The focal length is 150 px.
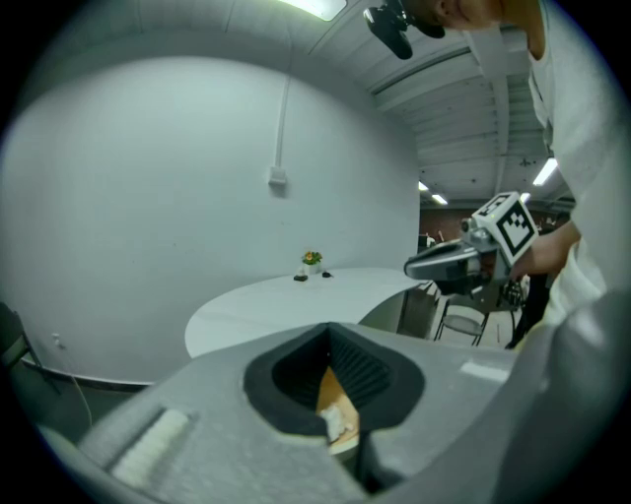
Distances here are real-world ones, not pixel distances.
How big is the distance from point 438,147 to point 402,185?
129.3 centimetres

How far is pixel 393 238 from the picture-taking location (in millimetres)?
1393

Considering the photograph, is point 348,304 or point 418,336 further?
point 418,336

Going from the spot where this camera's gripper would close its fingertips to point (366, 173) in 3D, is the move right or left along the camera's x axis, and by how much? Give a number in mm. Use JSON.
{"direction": "right", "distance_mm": 354}

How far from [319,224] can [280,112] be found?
28.42 inches

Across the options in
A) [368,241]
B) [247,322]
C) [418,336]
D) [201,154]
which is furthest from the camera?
[418,336]

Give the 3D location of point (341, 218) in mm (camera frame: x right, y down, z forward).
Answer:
(143, -210, 992)

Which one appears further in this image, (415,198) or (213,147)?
(415,198)

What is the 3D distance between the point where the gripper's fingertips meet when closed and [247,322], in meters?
0.40

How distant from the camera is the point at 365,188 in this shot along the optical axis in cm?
109.1

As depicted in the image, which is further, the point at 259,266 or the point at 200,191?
the point at 259,266

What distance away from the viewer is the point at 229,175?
597 mm

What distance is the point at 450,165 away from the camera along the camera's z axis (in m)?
2.06

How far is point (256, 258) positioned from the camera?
0.72m

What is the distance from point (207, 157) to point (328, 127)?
0.78 meters

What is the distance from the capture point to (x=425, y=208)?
165.56 inches

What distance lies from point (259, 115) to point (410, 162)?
1696 mm

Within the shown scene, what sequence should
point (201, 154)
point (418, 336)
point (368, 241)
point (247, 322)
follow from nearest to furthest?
point (247, 322) < point (201, 154) < point (368, 241) < point (418, 336)

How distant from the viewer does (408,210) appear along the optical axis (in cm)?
151.7

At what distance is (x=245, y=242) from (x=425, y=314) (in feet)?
6.07

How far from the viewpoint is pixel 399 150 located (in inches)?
52.78

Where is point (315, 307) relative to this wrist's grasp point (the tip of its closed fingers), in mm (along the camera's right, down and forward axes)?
(-24, 157, 396)

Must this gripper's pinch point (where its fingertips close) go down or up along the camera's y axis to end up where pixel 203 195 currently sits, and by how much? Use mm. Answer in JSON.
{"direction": "up", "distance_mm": 294}

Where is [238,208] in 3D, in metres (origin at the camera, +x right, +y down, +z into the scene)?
(-0.394, -0.195, 0.644)

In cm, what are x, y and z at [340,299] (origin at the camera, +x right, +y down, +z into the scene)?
(8.0, 20.4, 57.1)

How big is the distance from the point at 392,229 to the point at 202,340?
153.4 centimetres

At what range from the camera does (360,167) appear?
1.04 metres
